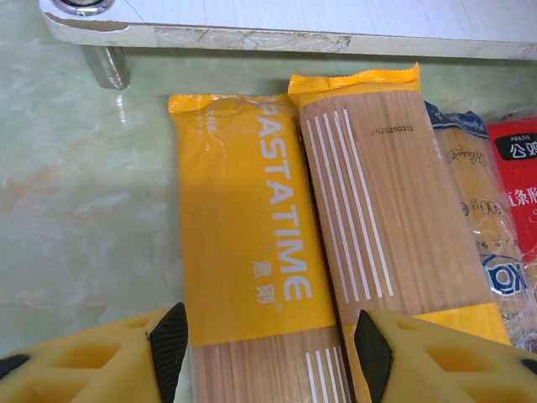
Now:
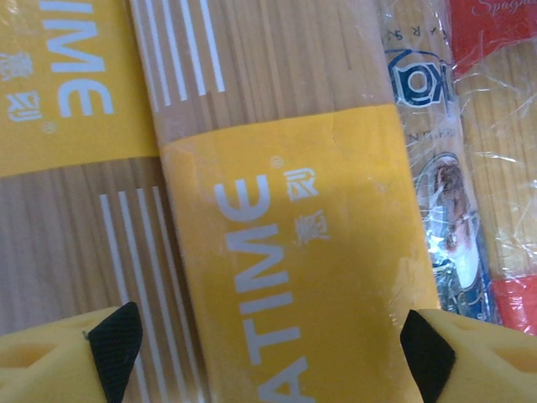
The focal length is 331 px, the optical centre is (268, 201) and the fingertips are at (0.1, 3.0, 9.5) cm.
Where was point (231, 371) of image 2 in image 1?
out of view
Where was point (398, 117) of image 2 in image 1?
[498, 309]
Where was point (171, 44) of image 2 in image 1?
[360, 266]
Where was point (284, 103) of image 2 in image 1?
[427, 303]
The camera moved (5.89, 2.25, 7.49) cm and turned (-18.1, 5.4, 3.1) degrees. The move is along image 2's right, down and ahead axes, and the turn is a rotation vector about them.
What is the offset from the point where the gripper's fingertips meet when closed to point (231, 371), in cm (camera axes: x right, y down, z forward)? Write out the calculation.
Match in image 1: out of view, so can't triangulate
Depth by eye: about 9.8 cm
Right of the camera = (x - centre x) * depth / focal length = (231 - 268) * 9.8 / 331 = -1.1 cm
Down from the camera = (y - centre y) * depth / focal length = (371 - 201) * 9.8 / 331 = 5.0 cm
From the fingertips = (right, down, depth) - fingertips = (-1.1, 5.0, 9.8) - (0.1, 3.0, 9.5) = (-1.2, 2.0, 0.3) cm
Between the fingers? no
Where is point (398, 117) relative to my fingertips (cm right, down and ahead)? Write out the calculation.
Match in image 1: (498, 309)
Lens distortion: small
Corrected for the turn = (498, 309) rotated by (18.1, -5.4, -3.1) degrees = (448, 188)
Parallax in y = 188 - 117 = 71 px
Pixels from centre = 188 - 201 = -13 px
Depth = (focal length * move down - pixels from centre * move ahead) / parallax = (331 * 2.25 - (-13) * 7.49) / 71 = (744.75 - (-97.37)) / 71 = 842.12 / 71 = 11.9 cm
Right of the camera = (x - centre x) * depth / focal length = (398 - 268) * 11.9 / 331 = 4.7 cm
Down from the camera = (y - centre y) * depth / focal length = (117 - 201) * 11.9 / 331 = -3.0 cm
From the fingertips = (right, down, depth) - fingertips = (4.7, -3.0, 11.9) - (0.1, 3.0, 9.5) = (4.6, -6.0, 2.4) cm
Between the fingers? no
